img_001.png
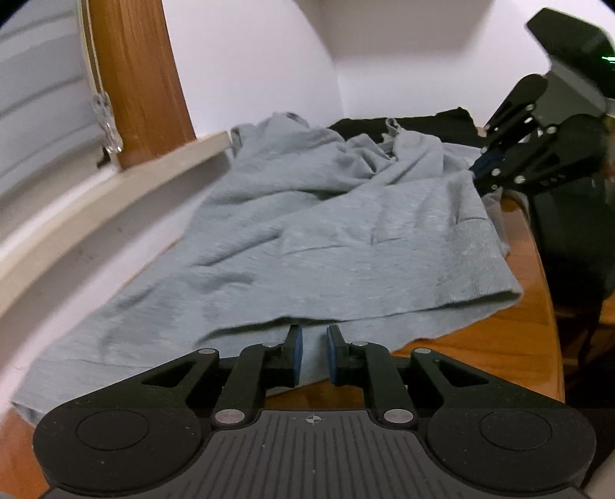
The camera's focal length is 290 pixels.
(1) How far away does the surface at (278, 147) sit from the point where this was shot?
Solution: ~0.349 metres.
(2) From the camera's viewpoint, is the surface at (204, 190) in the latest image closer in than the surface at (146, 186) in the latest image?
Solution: No.
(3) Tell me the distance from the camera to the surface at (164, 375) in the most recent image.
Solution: ~0.076 metres.
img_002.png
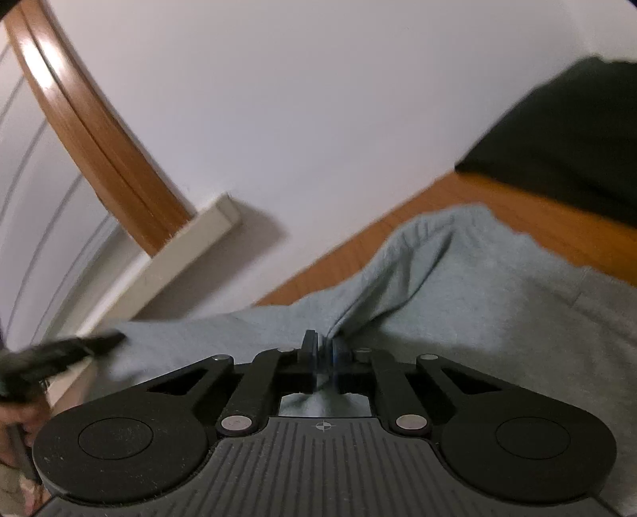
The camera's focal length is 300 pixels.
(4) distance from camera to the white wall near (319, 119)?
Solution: ~0.258 metres.
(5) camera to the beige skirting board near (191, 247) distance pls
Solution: ~0.252 metres.
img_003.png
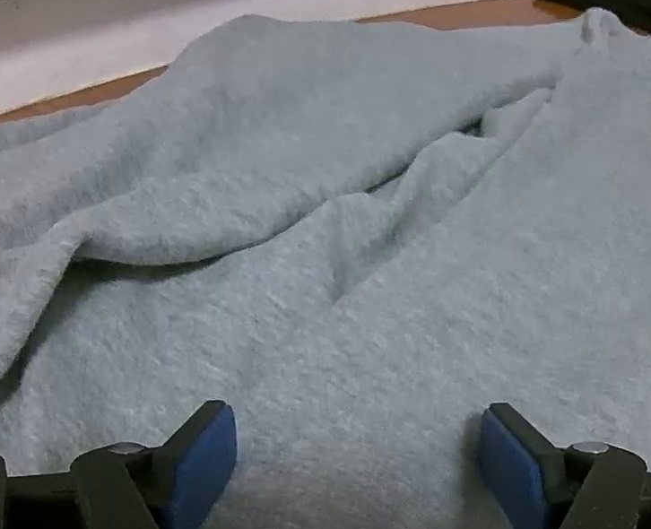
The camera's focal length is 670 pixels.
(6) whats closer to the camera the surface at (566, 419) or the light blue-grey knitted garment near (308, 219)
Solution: The surface at (566, 419).
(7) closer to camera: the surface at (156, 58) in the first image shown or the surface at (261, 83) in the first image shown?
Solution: The surface at (156, 58) in the first image shown.
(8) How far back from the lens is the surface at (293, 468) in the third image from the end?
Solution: ~0.043 metres.
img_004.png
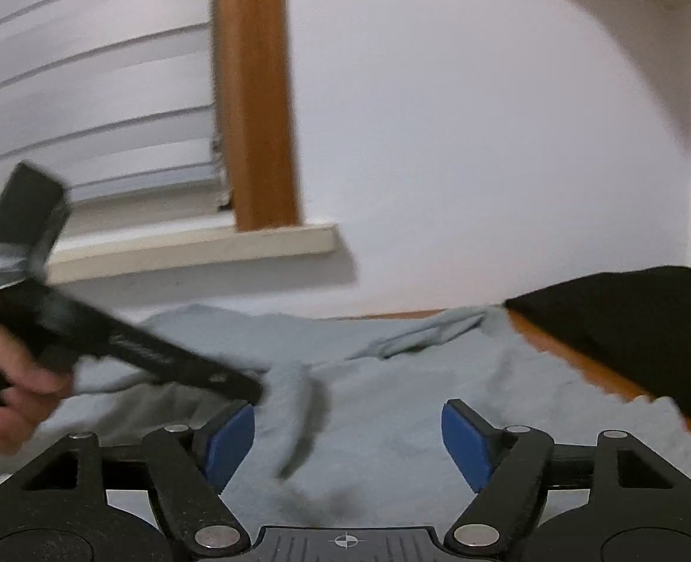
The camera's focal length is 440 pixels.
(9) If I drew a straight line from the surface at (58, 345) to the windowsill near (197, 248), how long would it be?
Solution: ~0.291 metres.
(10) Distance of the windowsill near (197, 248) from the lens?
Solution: ~0.451 metres.
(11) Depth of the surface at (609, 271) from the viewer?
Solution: ~0.548 metres.
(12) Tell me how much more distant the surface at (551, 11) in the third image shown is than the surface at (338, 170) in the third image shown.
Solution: ~0.368 metres.
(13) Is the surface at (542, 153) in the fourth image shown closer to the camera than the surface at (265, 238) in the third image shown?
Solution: No.
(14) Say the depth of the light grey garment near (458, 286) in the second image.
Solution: ~0.144 metres.
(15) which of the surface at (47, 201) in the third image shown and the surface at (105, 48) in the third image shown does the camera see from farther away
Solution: The surface at (105, 48) in the third image shown.
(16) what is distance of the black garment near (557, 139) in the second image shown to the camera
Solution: ~0.164 metres.
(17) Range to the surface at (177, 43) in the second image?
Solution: ~0.200 metres.
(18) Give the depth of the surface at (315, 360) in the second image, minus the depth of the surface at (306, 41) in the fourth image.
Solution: -0.357 metres.
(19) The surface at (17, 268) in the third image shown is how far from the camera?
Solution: ~0.188 metres.
